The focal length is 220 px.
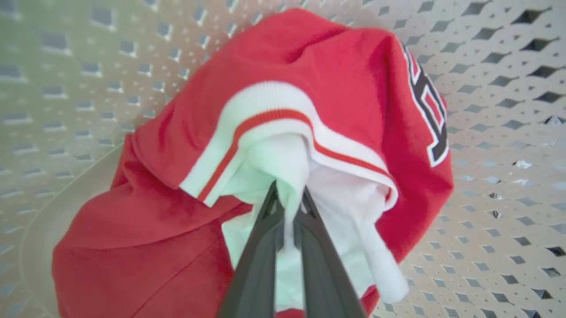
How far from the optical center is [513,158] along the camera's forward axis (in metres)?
0.112

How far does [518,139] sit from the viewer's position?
106 millimetres

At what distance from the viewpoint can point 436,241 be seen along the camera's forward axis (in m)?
0.158

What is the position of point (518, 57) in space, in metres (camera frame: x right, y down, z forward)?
(0.103, -0.049, 0.088)

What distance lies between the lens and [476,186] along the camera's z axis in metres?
0.134

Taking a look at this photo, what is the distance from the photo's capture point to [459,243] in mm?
146

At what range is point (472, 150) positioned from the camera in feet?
0.417

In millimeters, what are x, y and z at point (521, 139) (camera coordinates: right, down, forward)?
(123, -15, 105)

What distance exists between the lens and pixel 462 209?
14.4cm

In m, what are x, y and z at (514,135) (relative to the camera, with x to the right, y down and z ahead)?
(0.121, -0.017, 0.107)

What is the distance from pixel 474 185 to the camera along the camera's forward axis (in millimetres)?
135

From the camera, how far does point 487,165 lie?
0.407 feet
